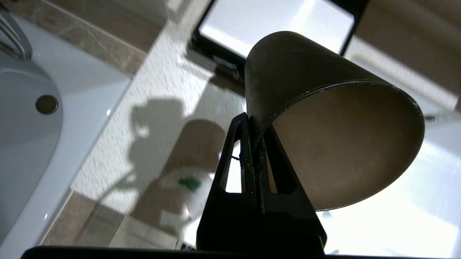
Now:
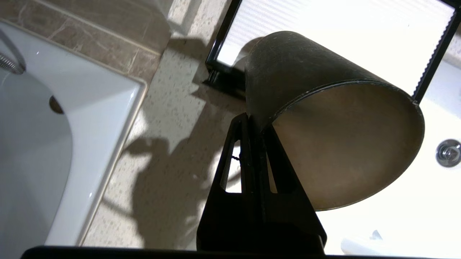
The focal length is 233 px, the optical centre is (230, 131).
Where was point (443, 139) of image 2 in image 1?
hidden
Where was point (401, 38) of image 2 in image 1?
[326, 33]
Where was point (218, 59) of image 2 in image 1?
[199, 32]
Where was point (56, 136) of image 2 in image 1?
[48, 118]
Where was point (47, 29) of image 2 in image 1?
[56, 28]
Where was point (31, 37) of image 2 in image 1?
[42, 31]
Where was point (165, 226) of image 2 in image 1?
[145, 171]
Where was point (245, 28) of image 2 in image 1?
[219, 14]
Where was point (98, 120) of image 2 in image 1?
[91, 105]
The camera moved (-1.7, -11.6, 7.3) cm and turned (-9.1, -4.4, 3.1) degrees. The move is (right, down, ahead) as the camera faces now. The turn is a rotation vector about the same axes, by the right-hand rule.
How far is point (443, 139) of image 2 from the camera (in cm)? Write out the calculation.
Same point in image 1: hidden, so can't triangulate
Depth by eye ~ 42.0 cm
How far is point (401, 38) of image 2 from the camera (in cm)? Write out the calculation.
Same point in image 1: (326, 33)
Lens distortion: small
Without the rotation = (326, 33) rotated by (9.1, 4.4, -3.1) degrees = (350, -25)
Disparity in y = -25 - 38 = -63 px
Pixels from centre = -25 - 131 = -156 px
Depth = (focal length * move down - pixels from centre * move ahead) / disparity = (233 * (-11.6) - (-156) * 7.3) / (-63) = (-2702.8 - (-1138.8)) / (-63) = -1564 / (-63) = 24.8 cm
